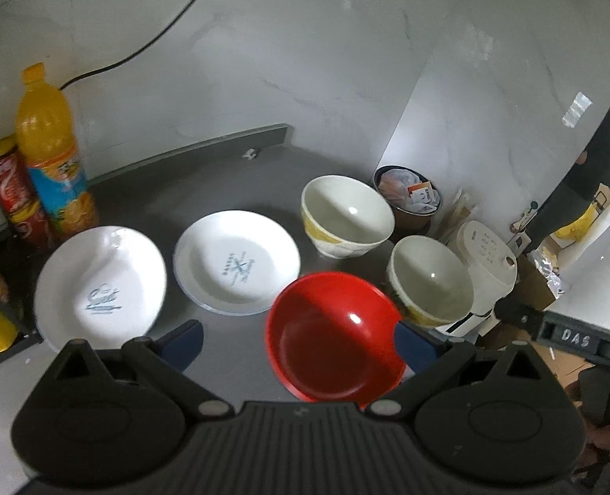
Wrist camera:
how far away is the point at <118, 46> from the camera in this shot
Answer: Around 274 millimetres.
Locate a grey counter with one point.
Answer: <231, 186>
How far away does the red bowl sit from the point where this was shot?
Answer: Around 366 millimetres.
